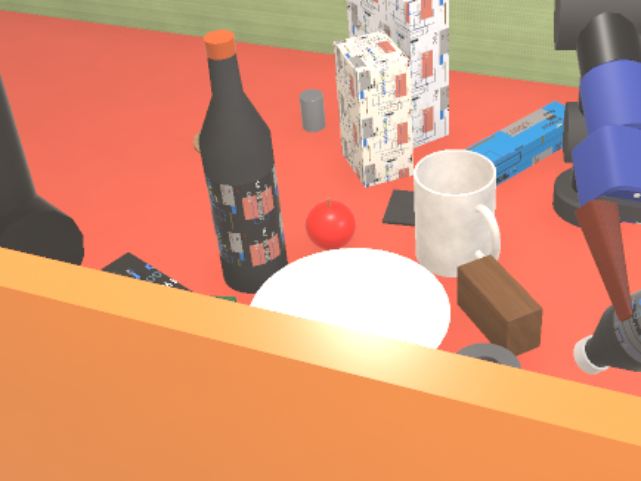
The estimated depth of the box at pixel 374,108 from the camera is 1.193 m.
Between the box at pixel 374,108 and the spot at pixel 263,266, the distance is 0.249 m.
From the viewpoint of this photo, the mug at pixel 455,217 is 1.056 m away.
